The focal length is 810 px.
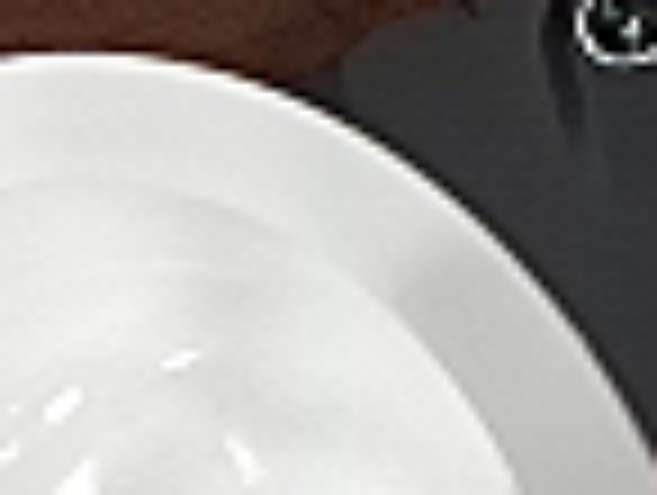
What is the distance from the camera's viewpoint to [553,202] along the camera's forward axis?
0.438 meters

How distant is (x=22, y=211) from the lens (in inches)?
6.34

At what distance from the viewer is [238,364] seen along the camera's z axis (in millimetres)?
165

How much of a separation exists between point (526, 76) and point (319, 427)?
1.124 feet

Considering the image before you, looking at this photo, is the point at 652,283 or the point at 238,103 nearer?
the point at 238,103

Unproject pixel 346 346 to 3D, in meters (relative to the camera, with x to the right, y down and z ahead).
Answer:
(0.004, 0.019, 0.156)

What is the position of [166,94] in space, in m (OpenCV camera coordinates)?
(-0.027, -0.027, 0.145)

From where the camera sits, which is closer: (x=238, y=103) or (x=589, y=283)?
(x=238, y=103)

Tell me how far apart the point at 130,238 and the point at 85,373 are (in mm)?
32

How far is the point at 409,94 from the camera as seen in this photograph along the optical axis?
0.491 meters

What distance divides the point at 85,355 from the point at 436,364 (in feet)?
0.242

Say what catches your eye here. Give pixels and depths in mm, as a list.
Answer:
- white bowl (112, 400): 173 mm

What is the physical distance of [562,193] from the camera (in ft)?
1.433

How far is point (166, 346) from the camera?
169 millimetres

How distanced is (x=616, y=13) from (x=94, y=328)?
35.8 centimetres

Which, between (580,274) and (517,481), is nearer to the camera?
(517,481)

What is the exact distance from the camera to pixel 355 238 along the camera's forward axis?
0.139 metres

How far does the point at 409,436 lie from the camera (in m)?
0.153
